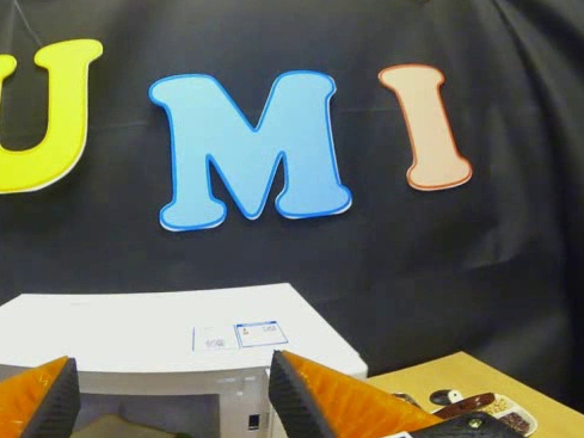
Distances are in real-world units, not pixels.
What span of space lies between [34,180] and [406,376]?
2.499 feet

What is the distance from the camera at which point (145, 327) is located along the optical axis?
1.157ft

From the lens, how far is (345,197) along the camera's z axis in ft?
2.247

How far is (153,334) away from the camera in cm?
33.6

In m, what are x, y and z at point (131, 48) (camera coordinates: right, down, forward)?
(-0.269, -0.355, 0.581)

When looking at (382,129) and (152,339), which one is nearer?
(152,339)

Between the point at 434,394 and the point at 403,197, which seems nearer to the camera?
the point at 434,394

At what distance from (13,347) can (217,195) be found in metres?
0.420

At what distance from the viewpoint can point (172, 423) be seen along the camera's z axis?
37.3cm

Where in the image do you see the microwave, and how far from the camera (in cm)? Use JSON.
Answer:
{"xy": [166, 350], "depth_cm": 30.0}

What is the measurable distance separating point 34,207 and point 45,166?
81 mm

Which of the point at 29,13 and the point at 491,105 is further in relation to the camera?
the point at 491,105

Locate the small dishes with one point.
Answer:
(483,408)

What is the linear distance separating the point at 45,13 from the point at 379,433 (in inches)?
32.98

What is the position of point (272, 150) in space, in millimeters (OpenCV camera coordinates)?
(-30, -132, 649)

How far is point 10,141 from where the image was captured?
1.644 feet

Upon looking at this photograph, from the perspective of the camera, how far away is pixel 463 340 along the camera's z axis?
0.738 m

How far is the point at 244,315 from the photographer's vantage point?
0.406 m

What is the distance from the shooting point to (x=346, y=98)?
702 millimetres
